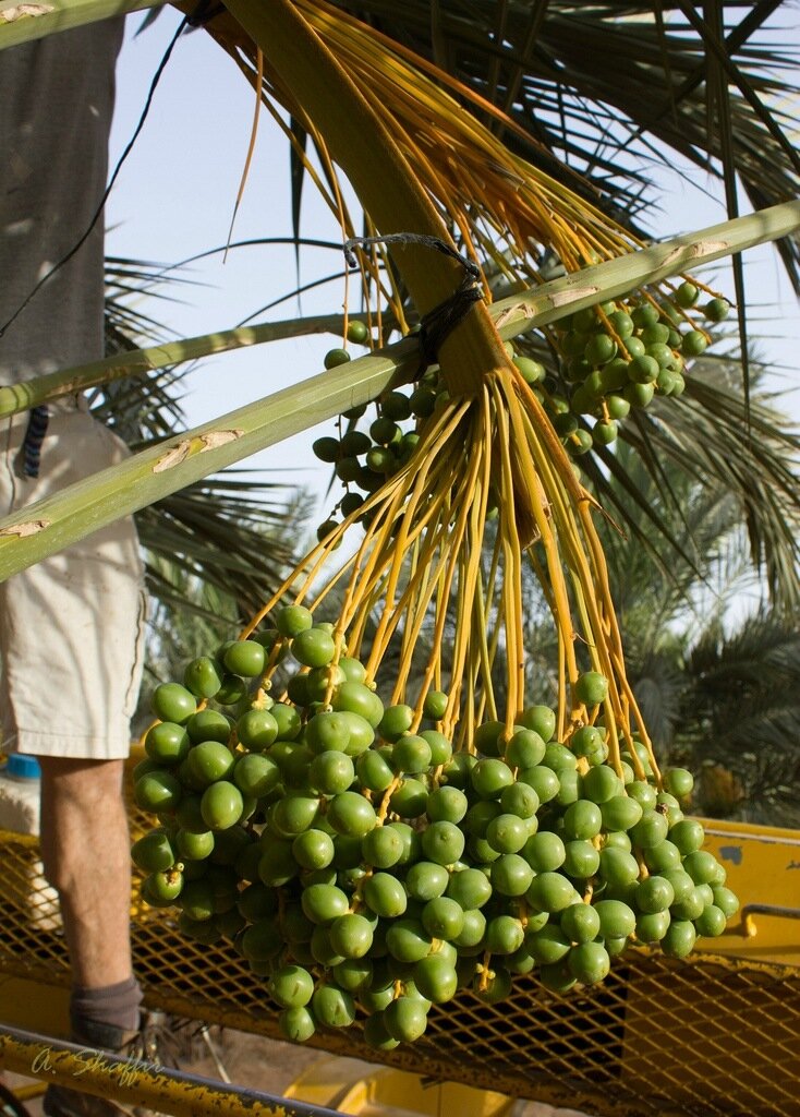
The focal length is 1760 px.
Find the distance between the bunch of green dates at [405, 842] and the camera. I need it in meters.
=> about 1.074 meters
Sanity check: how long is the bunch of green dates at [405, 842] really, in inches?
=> about 15.0 inches
